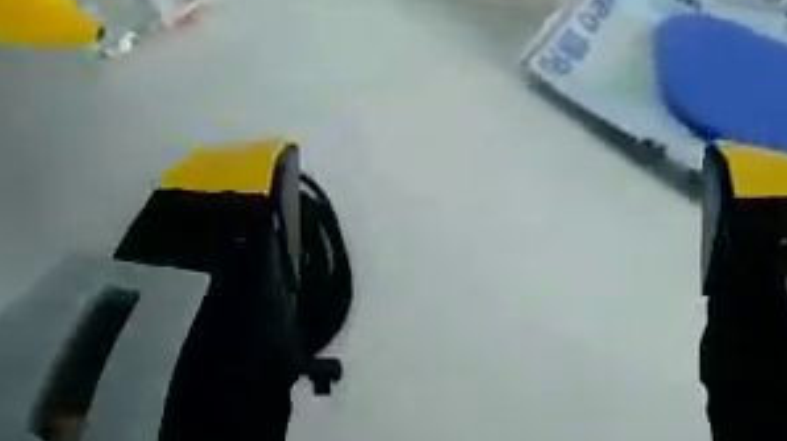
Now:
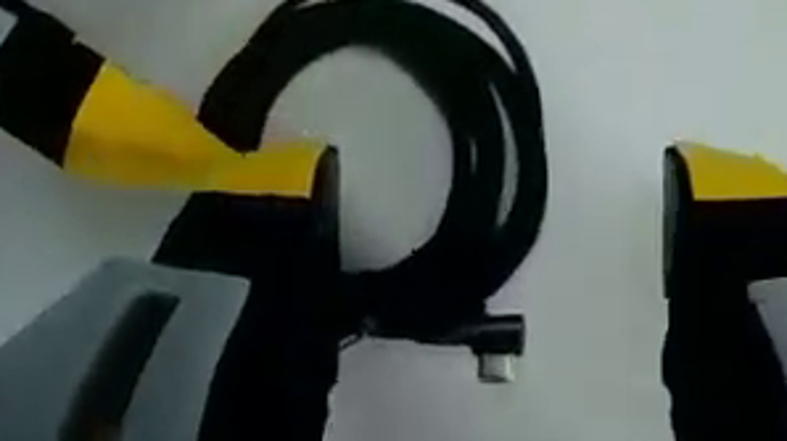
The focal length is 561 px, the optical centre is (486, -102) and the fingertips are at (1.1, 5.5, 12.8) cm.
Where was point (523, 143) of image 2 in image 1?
[335, 247]
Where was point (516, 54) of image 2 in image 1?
[321, 197]
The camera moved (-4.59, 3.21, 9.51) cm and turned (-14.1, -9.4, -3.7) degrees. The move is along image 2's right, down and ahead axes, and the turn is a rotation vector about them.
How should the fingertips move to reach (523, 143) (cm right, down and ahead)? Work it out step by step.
Same point in image 1: (335, 247)
Lens distortion: too large to triangulate
Depth by eye ≈ 13.5 cm
Right of the camera ≈ 1.0 cm
Down from the camera ≈ 6.4 cm
Offset = (right, down, depth) − fingertips = (1.0, 6.4, 13.5) − (1.1, 5.5, 12.8) = (-0.1, 0.9, 0.7) cm
If I closed now, would that point be between the fingertips? maybe
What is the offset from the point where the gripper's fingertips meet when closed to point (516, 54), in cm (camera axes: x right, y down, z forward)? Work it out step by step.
Same point in image 1: (321, 197)
Lens distortion: too large to triangulate
Depth by eye ≈ 14.6 cm
Right of the camera = (x − centre x) × depth ÷ focal length = (516 − 486) × 14.6 ÷ 561 = 0.8 cm
Down from the camera = (y − centre y) × depth ÷ focal length = (54 − (-102)) × 14.6 ÷ 561 = 4.1 cm
Offset = (right, down, depth) − fingertips = (0.8, 4.1, 14.6) − (1.1, 5.5, 12.8) = (-0.3, -1.4, 1.8) cm
If I closed now, would that point be between the fingertips? no
